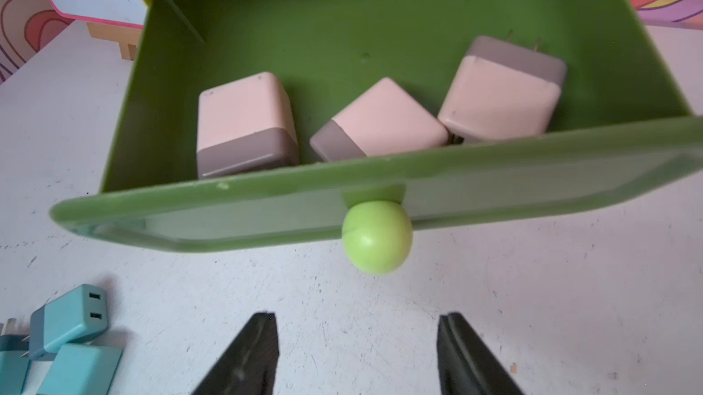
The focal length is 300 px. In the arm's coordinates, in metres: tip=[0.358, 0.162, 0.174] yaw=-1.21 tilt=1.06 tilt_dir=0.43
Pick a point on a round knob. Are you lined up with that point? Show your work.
Round knob: pixel (377, 236)
Going straight down, the gripper lands at: (390, 357)
Offset right in the image ≈ 0.005 m (measured in the arm's xy plane; from this camera angle, the point appears left of the landing spot)
Offset up in the image ≈ 0.022 m
Image right, in the arm's axes = (cos(yaw), sin(yaw)) = (cos(-1.21), sin(-1.21)) = (0.353, -0.936)
Image up, in the arm's axes = (-sin(yaw), cos(yaw)) = (0.936, 0.353)
Move = offset right × image right + offset up × image up = 0.005 × (0.353, -0.936) + 0.022 × (0.936, 0.353) = (0.022, 0.003) m
Goal = tip + move = (0.358, 0.162) + (0.022, 0.003) = (0.380, 0.165) m
Length of the move = √(0.022² + 0.003²) = 0.022 m
Lined up (within 0.02 m)? 0.022 ≥ 0.02, so no
